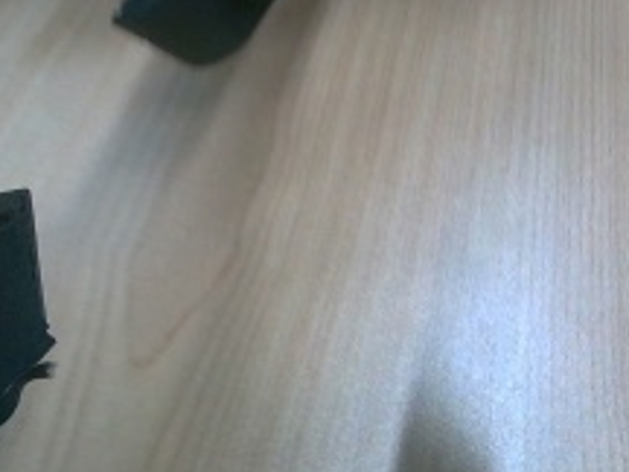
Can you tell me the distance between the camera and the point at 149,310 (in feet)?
0.449

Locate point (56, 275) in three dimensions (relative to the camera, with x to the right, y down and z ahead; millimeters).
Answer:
(-58, 9, 138)

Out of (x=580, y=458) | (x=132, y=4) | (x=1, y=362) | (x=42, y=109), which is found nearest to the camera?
(x=1, y=362)

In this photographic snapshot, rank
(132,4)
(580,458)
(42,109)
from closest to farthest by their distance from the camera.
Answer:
(132,4) < (580,458) < (42,109)

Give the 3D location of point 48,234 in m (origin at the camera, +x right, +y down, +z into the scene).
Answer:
(-0.062, 0.000, 0.142)

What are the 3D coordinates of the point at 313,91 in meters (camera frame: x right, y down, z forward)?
(-0.001, -0.040, 0.171)

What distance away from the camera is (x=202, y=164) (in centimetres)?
15.6

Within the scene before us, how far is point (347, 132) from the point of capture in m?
0.166

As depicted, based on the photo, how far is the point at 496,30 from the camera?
19.0 cm

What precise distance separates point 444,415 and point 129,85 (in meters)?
0.113

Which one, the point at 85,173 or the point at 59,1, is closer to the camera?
the point at 85,173

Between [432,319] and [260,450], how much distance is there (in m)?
0.047

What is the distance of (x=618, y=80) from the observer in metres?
0.186

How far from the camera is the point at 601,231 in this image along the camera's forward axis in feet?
0.525

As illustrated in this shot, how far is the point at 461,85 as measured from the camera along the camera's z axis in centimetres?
17.8

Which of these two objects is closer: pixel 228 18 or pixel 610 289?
pixel 228 18

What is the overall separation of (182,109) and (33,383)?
0.251ft

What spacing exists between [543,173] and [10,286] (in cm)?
13.5

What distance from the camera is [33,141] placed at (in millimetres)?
154

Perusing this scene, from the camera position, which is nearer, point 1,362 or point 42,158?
point 1,362

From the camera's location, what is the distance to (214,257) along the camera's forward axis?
0.144 m

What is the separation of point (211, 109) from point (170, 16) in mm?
62

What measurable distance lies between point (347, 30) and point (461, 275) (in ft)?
0.265
